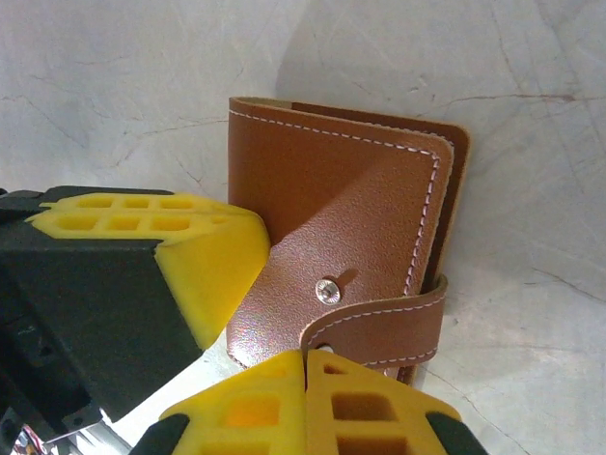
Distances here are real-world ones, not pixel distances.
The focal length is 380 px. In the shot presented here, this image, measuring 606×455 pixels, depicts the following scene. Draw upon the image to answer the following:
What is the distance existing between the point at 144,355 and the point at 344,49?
0.105 m

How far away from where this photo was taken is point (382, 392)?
70 mm

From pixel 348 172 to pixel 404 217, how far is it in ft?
0.063

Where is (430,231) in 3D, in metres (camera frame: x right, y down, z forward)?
(0.032, 0.001, 0.096)

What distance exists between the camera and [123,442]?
0.953 feet

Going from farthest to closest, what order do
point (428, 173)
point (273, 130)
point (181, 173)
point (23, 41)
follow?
point (23, 41), point (181, 173), point (273, 130), point (428, 173)

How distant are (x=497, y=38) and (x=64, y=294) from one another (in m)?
0.122

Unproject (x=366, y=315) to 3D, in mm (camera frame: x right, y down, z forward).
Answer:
(16, 23, 98)

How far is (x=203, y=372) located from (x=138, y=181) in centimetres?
10.5

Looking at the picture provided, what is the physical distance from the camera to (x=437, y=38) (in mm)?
100

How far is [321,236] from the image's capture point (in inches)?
4.49

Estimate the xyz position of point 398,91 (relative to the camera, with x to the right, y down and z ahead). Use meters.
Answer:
(0.027, -0.039, 0.110)

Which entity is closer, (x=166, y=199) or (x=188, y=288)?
(x=188, y=288)

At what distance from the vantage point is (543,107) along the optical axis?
3.66 inches

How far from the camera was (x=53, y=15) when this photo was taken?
181 mm

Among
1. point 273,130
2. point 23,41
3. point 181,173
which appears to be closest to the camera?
point 273,130

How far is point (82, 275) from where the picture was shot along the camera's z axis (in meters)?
0.088

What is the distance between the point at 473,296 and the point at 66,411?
0.414ft

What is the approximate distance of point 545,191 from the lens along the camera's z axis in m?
0.097

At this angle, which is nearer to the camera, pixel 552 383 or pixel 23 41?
pixel 552 383

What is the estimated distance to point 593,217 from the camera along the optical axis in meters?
0.094

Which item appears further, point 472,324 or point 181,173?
point 181,173

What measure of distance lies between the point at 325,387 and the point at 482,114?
0.079 meters
